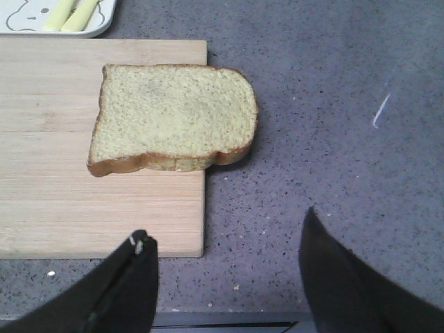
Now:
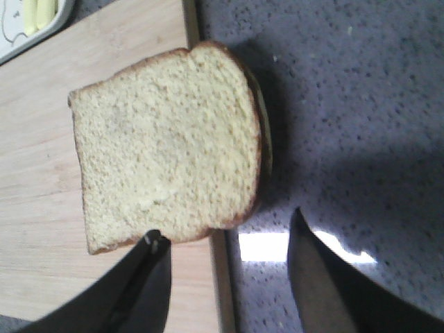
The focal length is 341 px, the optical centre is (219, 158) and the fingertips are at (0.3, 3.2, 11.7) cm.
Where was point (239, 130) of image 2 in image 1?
[245, 109]
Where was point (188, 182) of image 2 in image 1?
[206, 126]
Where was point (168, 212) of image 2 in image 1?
[185, 141]
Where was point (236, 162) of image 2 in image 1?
[242, 122]
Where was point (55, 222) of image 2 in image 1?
[22, 153]
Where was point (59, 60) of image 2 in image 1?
[82, 51]
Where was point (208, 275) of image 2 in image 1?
[198, 193]
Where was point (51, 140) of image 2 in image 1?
[47, 95]
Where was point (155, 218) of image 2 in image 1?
[172, 143]
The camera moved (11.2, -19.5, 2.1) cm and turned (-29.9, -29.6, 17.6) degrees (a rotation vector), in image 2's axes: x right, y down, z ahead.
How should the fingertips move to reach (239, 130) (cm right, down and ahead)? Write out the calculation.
Match in image 1: (245, 109)
Lens distortion: small
Corrected for the turn = (245, 109) rotated by (29.9, 29.6, -17.6) degrees = (426, -197)
Disparity in y = -197 − 130 = -327 px
Pixels from centre = -197 − 158 = -355 px
Depth = (focal length × move down − pixels from centre × move ahead) / disparity = (341 × (-19.5) − (-355) × 2.1) / (-327) = (-6649.5 − (-745.5)) / (-327) = -5904 / (-327) = 18.1 cm
Right of the camera = (x − centre x) × depth / focal length = (239 − 219) × 18.1 / 341 = 1.1 cm
Down from the camera = (y − centre y) × depth / focal length = (130 − 158) × 18.1 / 341 = -1.5 cm
Offset = (right, down, depth) − fingertips = (1.1, -1.5, 18.1) − (0.3, 3.2, 11.7) = (0.8, -4.7, 6.4) cm
Between the fingers? no
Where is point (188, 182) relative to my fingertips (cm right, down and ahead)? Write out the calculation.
Match in image 1: (206, 126)
Lens distortion: small
Corrected for the turn = (206, 126) rotated by (29.9, 29.6, -17.6) degrees = (368, -130)
Disparity in y = -130 − 182 = -312 px
Pixels from centre = -130 − 158 = -288 px
Depth = (focal length × move down − pixels from centre × move ahead) / disparity = (341 × (-19.5) − (-288) × 2.1) / (-312) = (-6649.5 − (-604.8)) / (-312) = -6044.7 / (-312) = 19.4 cm
Right of the camera = (x − centre x) × depth / focal length = (188 − 219) × 19.4 / 341 = -1.8 cm
Down from the camera = (y − centre y) × depth / focal length = (182 − 158) × 19.4 / 341 = 1.4 cm
Offset = (right, down, depth) − fingertips = (-1.8, 1.4, 19.4) − (0.3, 3.2, 11.7) = (-2.1, -1.8, 7.7) cm
Between the fingers? no
